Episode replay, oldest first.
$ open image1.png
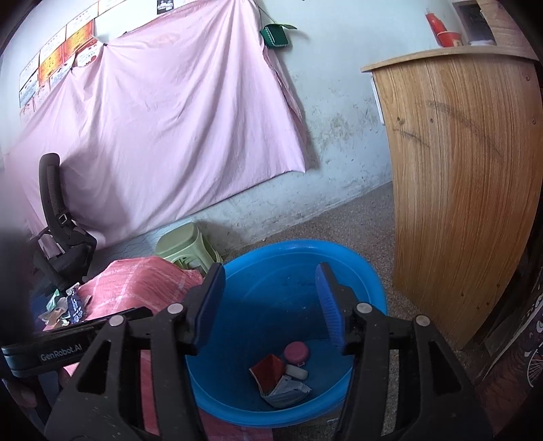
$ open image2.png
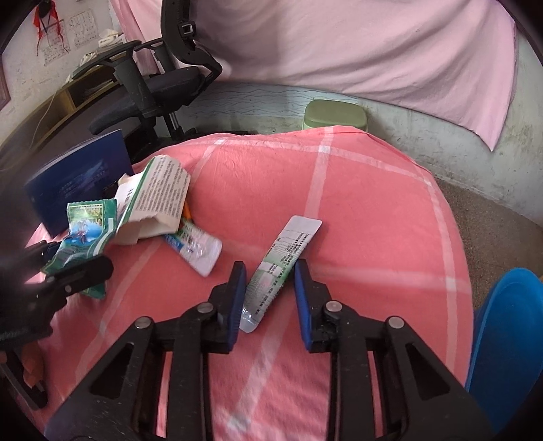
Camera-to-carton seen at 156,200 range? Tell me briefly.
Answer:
14.0 cm from the camera.
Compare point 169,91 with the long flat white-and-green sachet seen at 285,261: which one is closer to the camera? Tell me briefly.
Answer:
The long flat white-and-green sachet seen at 285,261, it seems.
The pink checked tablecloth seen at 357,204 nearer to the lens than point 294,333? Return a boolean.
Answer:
false
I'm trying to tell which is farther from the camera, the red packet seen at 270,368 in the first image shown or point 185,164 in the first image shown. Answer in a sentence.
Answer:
Point 185,164 in the first image shown is further.
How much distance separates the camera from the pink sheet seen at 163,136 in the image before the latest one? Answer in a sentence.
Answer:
It's 85.5 cm away.
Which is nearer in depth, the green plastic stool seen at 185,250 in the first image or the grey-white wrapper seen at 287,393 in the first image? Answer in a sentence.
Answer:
The grey-white wrapper is the nearer one.
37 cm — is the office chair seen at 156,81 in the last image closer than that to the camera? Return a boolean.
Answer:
false
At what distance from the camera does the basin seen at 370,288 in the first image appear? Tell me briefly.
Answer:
19.3 cm, roughly.
